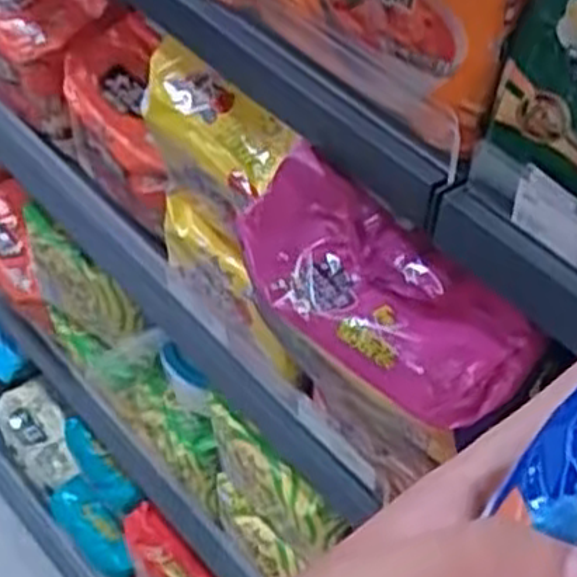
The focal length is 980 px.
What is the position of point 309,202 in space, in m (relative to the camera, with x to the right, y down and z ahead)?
(0.014, -0.056, 0.649)

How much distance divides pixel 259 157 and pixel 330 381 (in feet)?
0.577

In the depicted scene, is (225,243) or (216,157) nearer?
(216,157)

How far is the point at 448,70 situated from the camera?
0.538 m

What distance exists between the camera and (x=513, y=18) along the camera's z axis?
51.2cm

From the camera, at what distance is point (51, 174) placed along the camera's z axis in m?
1.303

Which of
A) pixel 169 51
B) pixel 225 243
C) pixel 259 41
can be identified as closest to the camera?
pixel 259 41

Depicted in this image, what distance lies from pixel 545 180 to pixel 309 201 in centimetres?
18.8

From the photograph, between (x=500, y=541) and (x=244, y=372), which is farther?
(x=244, y=372)

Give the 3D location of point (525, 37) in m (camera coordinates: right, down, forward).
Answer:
(0.123, -0.130, 0.504)

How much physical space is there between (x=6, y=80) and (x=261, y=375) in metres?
0.482

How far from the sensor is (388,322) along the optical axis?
0.585 meters

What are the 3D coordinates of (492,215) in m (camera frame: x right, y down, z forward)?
(0.119, -0.043, 0.571)

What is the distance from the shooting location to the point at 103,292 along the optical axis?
3.947 feet

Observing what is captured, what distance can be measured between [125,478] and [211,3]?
0.970m

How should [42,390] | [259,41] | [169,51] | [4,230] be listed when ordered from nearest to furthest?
[259,41], [169,51], [4,230], [42,390]

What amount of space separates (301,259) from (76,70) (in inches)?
20.22

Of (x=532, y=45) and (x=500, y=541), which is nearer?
(x=500, y=541)

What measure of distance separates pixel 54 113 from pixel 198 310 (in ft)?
1.059

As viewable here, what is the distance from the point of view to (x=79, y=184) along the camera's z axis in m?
1.212

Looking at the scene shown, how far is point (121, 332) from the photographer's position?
48.48 inches

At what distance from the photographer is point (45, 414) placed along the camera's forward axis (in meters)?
1.776

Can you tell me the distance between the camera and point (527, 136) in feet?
1.696
